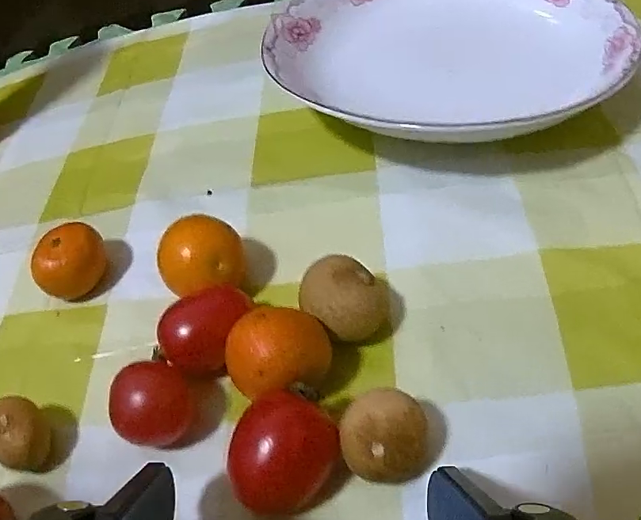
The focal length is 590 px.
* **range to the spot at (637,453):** 15.3 cm
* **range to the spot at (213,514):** 16.6 cm
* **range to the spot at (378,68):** 29.6 cm
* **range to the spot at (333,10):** 31.8 cm
